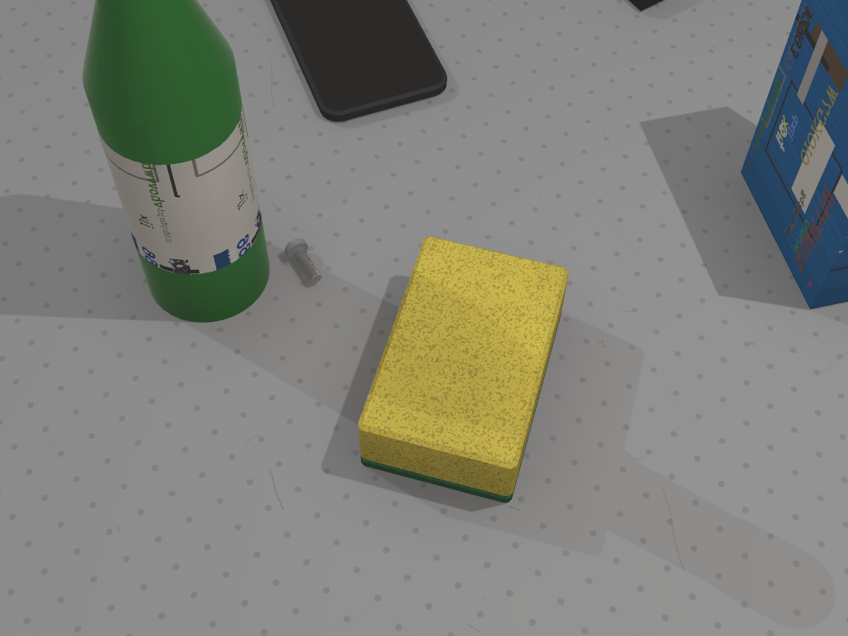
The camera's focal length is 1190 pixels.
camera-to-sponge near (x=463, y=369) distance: 20.2in
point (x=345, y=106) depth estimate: 25.1in
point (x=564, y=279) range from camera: 21.3in
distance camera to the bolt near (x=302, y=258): 22.9in
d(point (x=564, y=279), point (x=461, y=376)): 2.8in
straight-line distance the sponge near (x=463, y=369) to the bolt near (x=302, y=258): 4.5in
